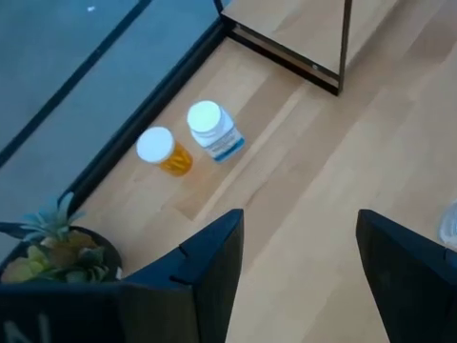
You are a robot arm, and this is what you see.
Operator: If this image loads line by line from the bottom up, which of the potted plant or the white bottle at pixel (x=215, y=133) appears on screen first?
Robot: the potted plant
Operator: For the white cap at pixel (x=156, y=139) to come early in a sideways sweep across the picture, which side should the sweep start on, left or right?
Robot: left
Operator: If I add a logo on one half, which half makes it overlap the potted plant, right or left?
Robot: left
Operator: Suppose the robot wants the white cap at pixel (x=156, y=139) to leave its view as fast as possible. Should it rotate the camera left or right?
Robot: right
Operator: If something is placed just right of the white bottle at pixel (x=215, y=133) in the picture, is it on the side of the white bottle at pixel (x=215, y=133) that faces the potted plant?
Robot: no
